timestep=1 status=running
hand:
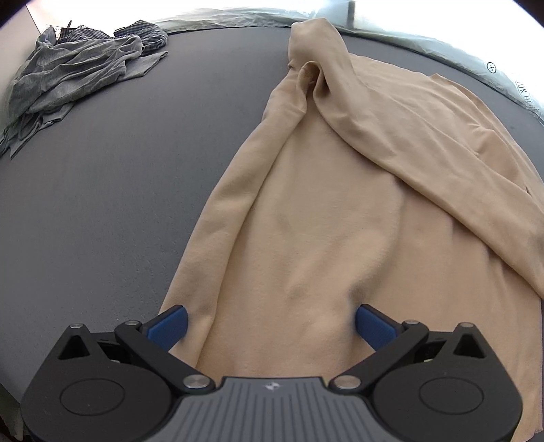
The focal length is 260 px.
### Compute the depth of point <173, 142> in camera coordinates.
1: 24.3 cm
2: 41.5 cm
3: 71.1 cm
1

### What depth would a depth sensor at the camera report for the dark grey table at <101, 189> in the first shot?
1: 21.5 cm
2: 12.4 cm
1

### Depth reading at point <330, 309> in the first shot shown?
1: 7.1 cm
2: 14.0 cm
2

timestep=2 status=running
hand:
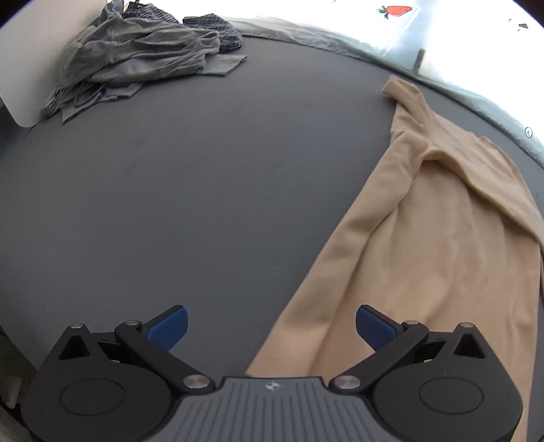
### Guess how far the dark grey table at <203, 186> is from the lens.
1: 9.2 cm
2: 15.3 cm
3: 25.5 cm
3

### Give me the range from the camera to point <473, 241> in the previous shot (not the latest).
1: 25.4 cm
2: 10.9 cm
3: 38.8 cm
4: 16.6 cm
4

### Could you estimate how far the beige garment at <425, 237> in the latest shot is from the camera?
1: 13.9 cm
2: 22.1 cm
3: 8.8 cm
2

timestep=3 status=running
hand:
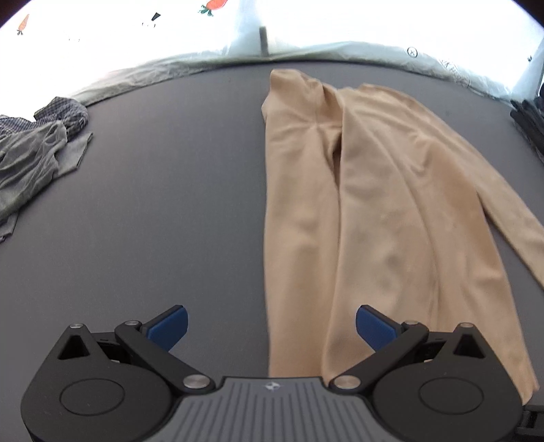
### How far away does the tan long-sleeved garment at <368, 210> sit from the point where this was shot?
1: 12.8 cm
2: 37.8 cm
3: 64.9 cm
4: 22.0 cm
4

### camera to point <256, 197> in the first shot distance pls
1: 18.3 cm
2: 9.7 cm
1

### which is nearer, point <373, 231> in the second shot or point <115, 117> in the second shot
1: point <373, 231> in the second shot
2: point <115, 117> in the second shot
1

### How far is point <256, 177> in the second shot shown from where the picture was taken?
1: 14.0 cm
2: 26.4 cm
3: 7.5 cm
2

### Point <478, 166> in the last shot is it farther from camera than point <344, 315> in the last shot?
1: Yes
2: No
1

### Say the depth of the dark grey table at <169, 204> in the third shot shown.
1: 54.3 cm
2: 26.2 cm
2

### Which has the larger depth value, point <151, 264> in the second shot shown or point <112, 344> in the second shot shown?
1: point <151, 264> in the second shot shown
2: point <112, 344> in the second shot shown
1

